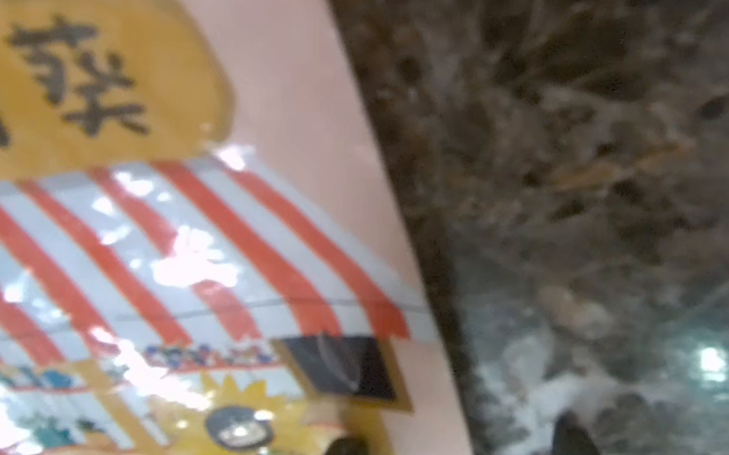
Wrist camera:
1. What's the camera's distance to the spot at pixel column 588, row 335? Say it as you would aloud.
Eighty-one millimetres.
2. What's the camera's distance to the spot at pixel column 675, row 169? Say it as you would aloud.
Sixty-two millimetres.
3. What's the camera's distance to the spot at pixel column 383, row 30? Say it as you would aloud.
Sixty millimetres.
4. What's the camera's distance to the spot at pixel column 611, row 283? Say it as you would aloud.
Seventy-four millimetres.
